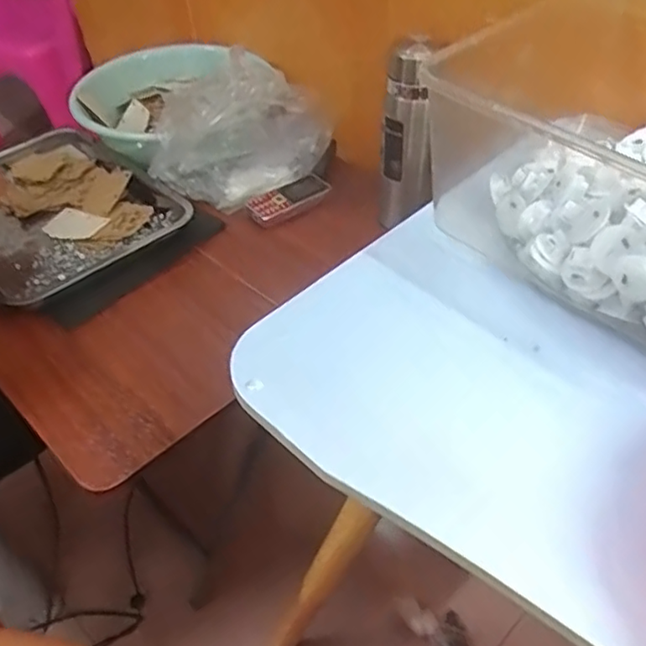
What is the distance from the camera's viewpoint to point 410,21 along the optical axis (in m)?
0.918

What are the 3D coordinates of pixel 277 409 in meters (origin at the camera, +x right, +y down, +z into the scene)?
(-0.035, 0.066, 0.479)

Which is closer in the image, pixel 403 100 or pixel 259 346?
pixel 259 346

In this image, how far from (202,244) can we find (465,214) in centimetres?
41.3

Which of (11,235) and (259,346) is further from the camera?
(11,235)

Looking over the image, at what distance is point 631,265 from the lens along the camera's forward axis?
1.335 ft

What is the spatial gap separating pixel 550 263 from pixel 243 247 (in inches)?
19.35

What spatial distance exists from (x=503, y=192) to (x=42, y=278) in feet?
1.767

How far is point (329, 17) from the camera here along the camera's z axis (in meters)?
1.393

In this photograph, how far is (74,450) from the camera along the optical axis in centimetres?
58.7

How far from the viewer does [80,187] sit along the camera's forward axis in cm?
90.3

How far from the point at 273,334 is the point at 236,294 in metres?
0.373

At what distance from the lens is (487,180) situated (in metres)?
0.560

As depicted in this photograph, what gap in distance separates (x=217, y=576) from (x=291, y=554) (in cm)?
12.4

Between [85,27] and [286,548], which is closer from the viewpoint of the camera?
[286,548]

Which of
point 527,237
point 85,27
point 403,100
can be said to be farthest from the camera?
point 85,27

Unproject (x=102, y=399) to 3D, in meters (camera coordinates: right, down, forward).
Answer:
(-0.219, 0.076, 0.627)

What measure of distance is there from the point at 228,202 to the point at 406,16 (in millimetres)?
371

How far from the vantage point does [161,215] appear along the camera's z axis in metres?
0.858

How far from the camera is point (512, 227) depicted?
20.17 inches

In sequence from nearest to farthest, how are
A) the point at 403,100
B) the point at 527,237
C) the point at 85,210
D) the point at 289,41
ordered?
1. the point at 527,237
2. the point at 403,100
3. the point at 85,210
4. the point at 289,41

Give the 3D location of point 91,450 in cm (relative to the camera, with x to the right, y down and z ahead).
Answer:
(-21.9, 12.1, 59.3)

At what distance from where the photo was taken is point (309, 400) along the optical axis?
19.07 inches
